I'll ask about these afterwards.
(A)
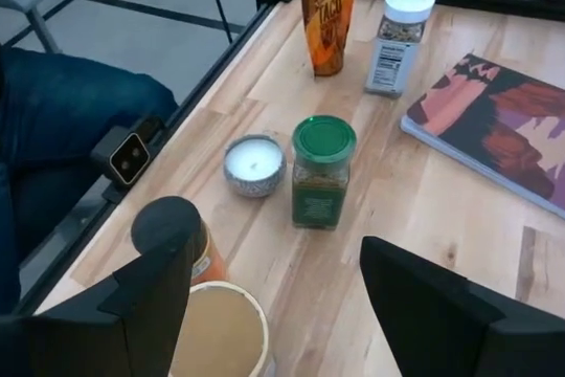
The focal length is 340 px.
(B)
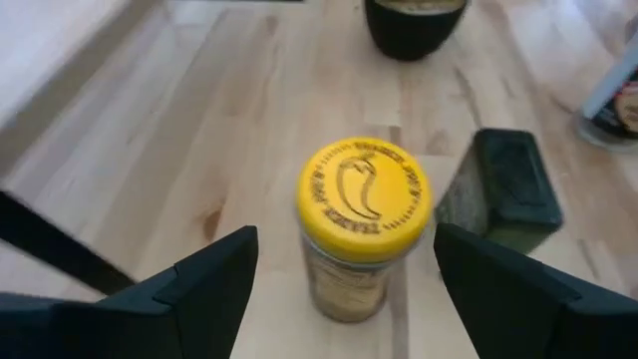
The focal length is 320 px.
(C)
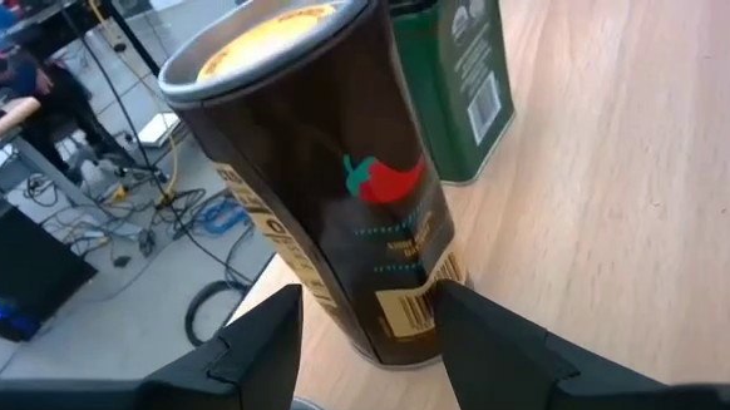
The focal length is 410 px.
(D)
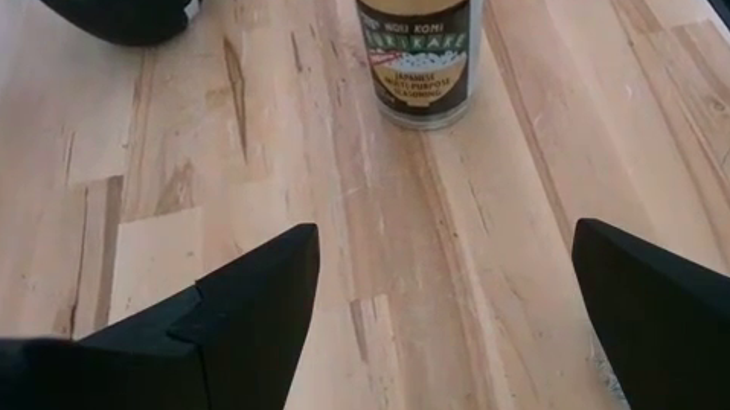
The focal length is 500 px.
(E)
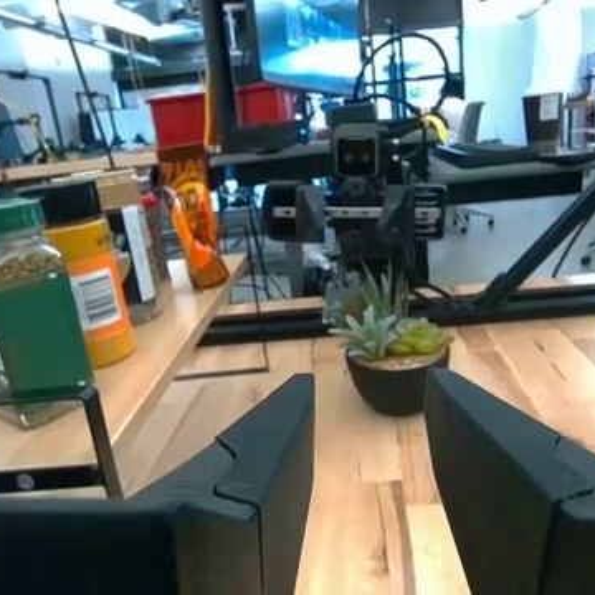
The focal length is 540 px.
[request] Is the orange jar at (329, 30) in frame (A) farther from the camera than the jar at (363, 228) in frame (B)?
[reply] yes
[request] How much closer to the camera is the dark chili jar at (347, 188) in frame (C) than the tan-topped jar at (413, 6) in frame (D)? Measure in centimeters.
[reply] 11.3
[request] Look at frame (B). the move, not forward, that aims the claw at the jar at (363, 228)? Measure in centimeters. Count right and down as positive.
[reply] 0.3, -0.6
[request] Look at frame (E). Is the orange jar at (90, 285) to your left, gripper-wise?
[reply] yes
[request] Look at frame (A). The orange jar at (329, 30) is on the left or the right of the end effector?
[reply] right
